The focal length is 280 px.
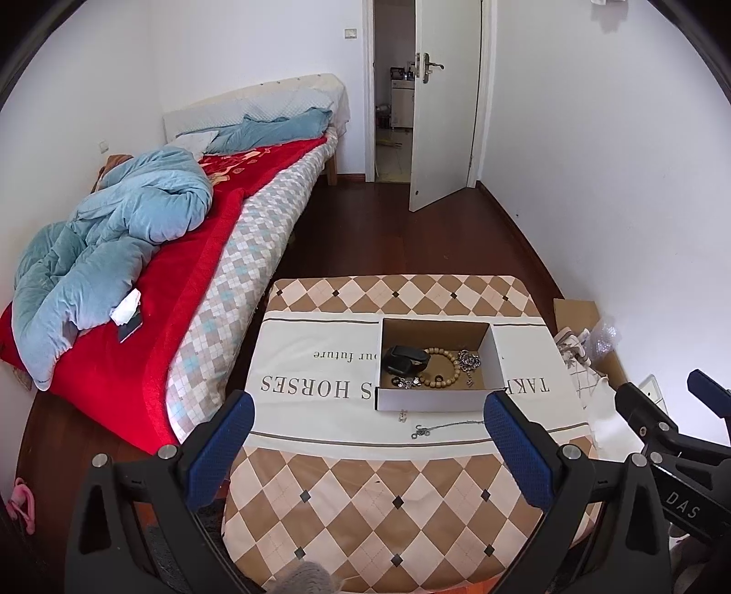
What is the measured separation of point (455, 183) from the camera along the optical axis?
78.34 inches

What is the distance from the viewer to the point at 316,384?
1.407ft

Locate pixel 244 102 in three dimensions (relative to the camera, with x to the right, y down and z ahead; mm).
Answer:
(-937, -1582, 1544)

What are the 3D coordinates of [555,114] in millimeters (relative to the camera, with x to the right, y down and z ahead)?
(937, -981, 903)

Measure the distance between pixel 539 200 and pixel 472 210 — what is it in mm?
633

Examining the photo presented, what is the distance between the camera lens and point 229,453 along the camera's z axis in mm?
80

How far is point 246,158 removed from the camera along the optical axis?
1327 millimetres

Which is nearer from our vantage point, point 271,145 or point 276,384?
point 276,384

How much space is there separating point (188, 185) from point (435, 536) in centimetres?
95.9

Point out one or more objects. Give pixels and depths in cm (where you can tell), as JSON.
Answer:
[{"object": "thin silver necklace", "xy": [423, 432]}, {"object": "black case", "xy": [405, 359], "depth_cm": 40.7}, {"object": "cloth-covered table", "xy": [366, 494], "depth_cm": 31.0}, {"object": "wooden bead bracelet", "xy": [441, 373]}, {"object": "open cardboard box", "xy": [434, 400], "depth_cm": 36.1}, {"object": "half-open door", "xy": [443, 105], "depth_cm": 138.9}]

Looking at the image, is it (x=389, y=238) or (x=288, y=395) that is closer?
(x=288, y=395)

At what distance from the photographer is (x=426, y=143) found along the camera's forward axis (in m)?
1.488

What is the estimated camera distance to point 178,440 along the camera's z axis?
1.263 feet

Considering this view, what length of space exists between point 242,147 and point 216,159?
0.192 meters

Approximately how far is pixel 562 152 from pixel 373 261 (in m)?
1.134

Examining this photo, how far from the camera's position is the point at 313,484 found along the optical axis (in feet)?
1.042

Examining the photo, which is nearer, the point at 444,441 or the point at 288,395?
the point at 444,441

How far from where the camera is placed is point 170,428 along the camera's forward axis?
373 mm
